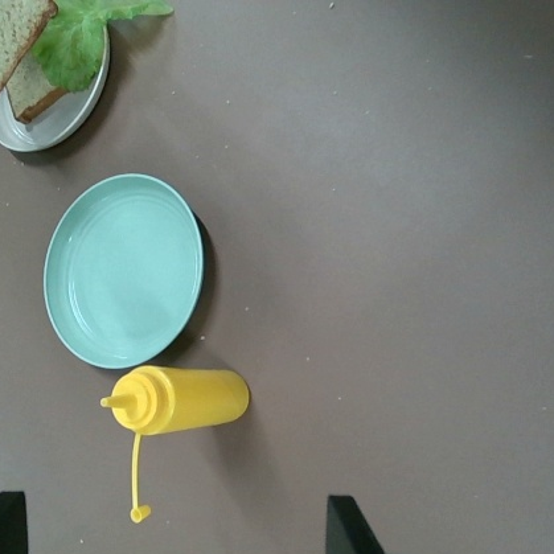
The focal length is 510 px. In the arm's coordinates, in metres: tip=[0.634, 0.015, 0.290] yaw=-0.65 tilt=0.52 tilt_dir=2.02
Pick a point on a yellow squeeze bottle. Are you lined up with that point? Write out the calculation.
Yellow squeeze bottle: at (154, 399)
Where the gripper would land: (358, 424)
Gap right in the picture ≈ -0.104 m
Gap up in the picture ≈ 0.026 m
Picture right, in the arm's axes = (cos(yaw), sin(yaw)) = (cos(-0.65), sin(-0.65)) = (0.796, -0.605)
Picture up, in the arm's axes = (-sin(yaw), cos(yaw)) = (0.605, 0.796)
Move = gap right × picture right + gap up × picture up = -0.104 × (0.796, -0.605) + 0.026 × (0.605, 0.796) = (-0.067, 0.084) m
Goal = tip + move = (0.634, 0.015) + (-0.067, 0.084) = (0.567, 0.099) m
Length of the move = √((-0.067)² + 0.084²) = 0.107 m
Lined up (within 0.02 m)? 0.107 ≥ 0.02, so no
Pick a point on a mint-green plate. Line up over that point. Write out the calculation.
Mint-green plate: at (124, 254)
Where the gripper would land: (358, 424)
Gap right in the picture ≈ -0.234 m
Gap up in the picture ≈ 0.172 m
Picture right, in the arm's axes = (cos(yaw), sin(yaw)) = (cos(-0.65), sin(-0.65)) = (0.796, -0.605)
Picture up, in the arm's axes = (-sin(yaw), cos(yaw)) = (0.605, 0.796)
Move = gap right × picture right + gap up × picture up = -0.234 × (0.796, -0.605) + 0.172 × (0.605, 0.796) = (-0.082, 0.278) m
Goal = tip + move = (0.634, 0.015) + (-0.082, 0.278) = (0.552, 0.293) m
Length of the move = √((-0.082)² + 0.278²) = 0.290 m
Already lined up (within 0.02 m)? 0.290 ≥ 0.02, so no
